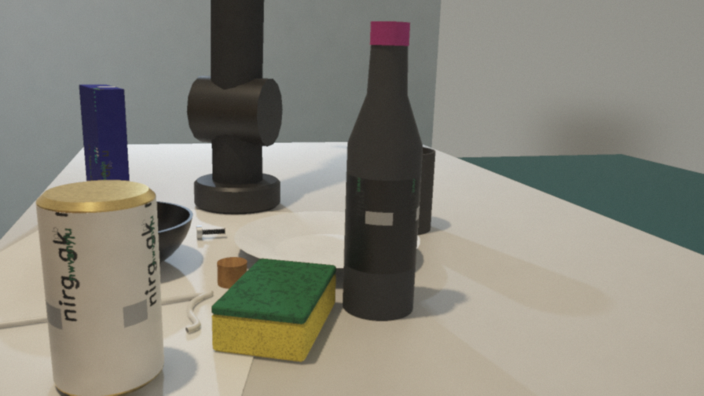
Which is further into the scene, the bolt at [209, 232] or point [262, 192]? point [262, 192]
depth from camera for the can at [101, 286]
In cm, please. 33.5
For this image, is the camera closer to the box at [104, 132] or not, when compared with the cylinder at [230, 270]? nope
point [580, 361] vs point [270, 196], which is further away point [270, 196]
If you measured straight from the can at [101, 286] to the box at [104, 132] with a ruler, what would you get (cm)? 47.8
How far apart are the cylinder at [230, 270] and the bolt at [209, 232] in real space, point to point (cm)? 14.8
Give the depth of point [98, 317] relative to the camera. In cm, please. 33.9
